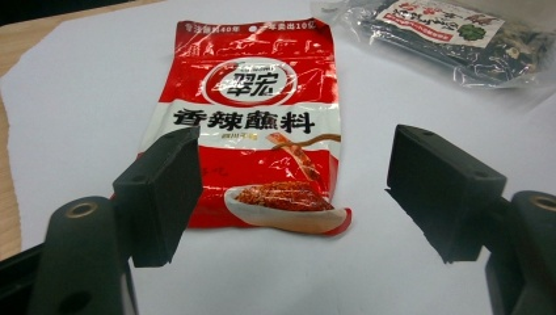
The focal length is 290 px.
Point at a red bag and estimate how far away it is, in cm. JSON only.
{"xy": [252, 88], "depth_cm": 25.7}
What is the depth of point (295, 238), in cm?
17.1
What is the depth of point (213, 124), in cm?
22.0
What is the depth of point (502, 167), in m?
0.21
